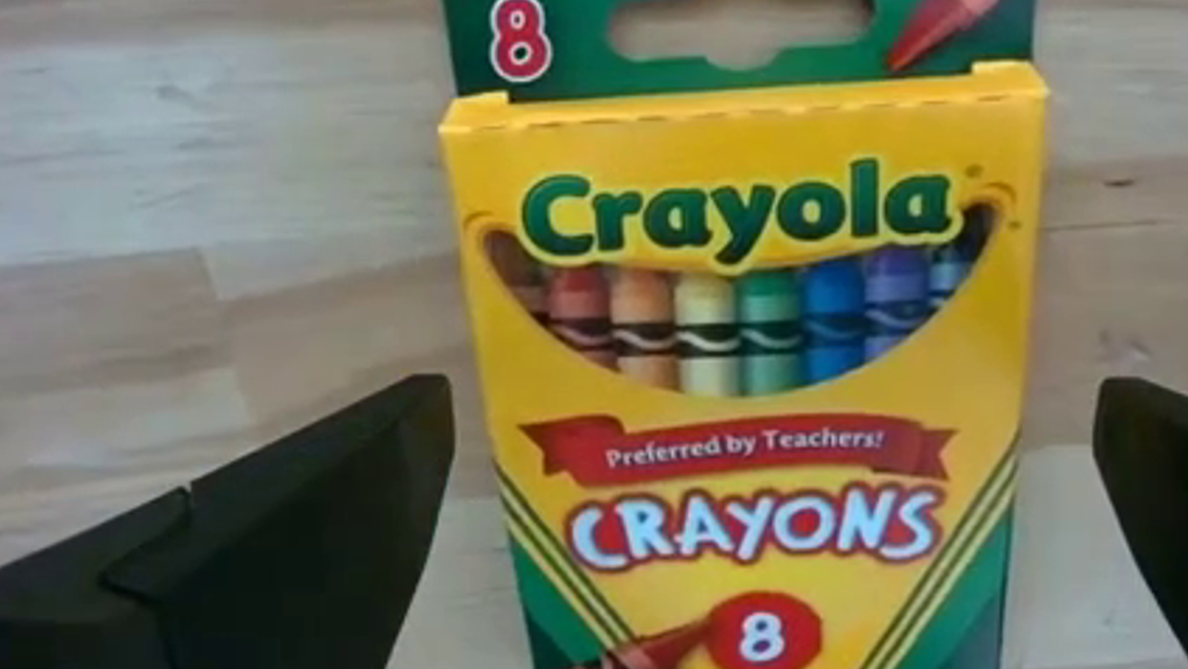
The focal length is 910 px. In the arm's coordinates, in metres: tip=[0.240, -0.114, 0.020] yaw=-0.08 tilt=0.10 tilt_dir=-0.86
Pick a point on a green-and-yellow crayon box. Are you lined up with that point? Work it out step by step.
Green-and-yellow crayon box: pixel (751, 231)
Going straight down, the gripper lands at: (770, 387)
Error right in the image ≈ -0.003 m
Error up in the image ≈ 0.021 m
Image right, in the arm's axes = (cos(yaw), sin(yaw)) = (cos(-0.08), sin(-0.08)) = (0.997, -0.080)
Image up, in the arm's axes = (-sin(yaw), cos(yaw)) = (0.080, 0.997)
Move = error right × image right + error up × image up = -0.003 × (0.997, -0.080) + 0.021 × (0.080, 0.997) = (-0.001, 0.021) m
Target = tip + move = (0.240, -0.114) + (-0.001, 0.021) = (0.239, -0.093) m
Distance to move = √((-0.001)² + 0.021²) = 0.021 m
Lined up (within 0.02 m)? 0.021 ≥ 0.02, so no
